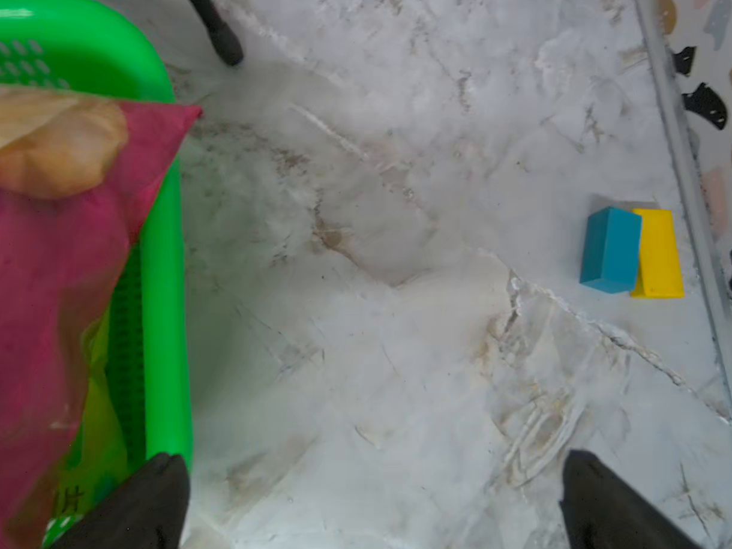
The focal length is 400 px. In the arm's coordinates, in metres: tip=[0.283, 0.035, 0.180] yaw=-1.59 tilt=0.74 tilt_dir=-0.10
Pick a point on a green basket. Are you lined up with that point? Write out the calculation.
Green basket: at (5, 35)
Spot straight below the gripper: (356, 406)
Gap right in the image ≈ -0.174 m
Gap up in the image ≈ 0.164 m
Image right, in the arm's axes = (cos(yaw), sin(yaw)) = (cos(-1.59), sin(-1.59)) = (-0.019, -1.000)
Image up, in the arm's axes = (-sin(yaw), cos(yaw)) = (1.000, -0.019)
Move = gap right · image right + gap up · image up = -0.174 · (-0.019, -1.000) + 0.164 · (1.000, -0.019) = (0.167, 0.171) m
Goal = tip + move = (0.283, 0.035) + (0.167, 0.171) = (0.450, 0.206) m
Length of the move = √(0.167² + 0.171²) = 0.239 m
Lined up (within 0.02 m)? 0.239 ≥ 0.02, so no
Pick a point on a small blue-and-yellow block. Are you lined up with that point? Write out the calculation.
Small blue-and-yellow block: at (609, 272)
Spot straight below the gripper: (356, 406)
Gap right in the image ≈ 0.166 m
Gap up in the image ≈ 0.079 m
Image right, in the arm's axes = (cos(yaw), sin(yaw)) = (cos(-1.59), sin(-1.59)) = (-0.019, -1.000)
Image up, in the arm's axes = (-sin(yaw), cos(yaw)) = (1.000, -0.019)
Move = gap right · image right + gap up · image up = 0.166 · (-0.019, -1.000) + 0.079 · (1.000, -0.019) = (0.076, -0.168) m
Goal = tip + move = (0.283, 0.035) + (0.076, -0.168) = (0.359, -0.133) m
Length of the move = √(0.076² + (-0.168)²) = 0.184 m
Lined up (within 0.02 m)? 0.184 ≥ 0.02, so no
